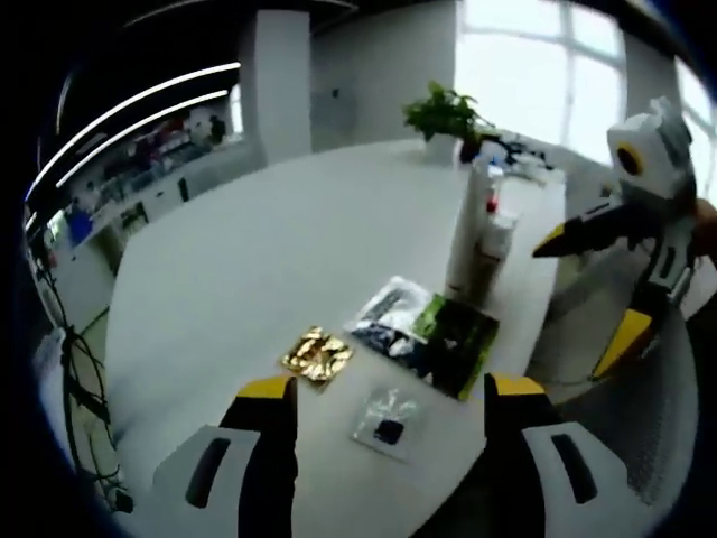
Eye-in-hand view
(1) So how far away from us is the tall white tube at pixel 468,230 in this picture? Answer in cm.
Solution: approximately 22.9 centimeters
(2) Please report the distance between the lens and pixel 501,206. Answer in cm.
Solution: approximately 56.9 centimeters
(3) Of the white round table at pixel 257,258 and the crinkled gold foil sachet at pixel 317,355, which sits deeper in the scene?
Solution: the white round table
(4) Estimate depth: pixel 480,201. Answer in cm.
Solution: approximately 21.0 centimeters
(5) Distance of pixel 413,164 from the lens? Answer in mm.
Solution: approximately 875 millimeters
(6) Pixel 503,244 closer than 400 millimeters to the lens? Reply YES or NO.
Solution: YES
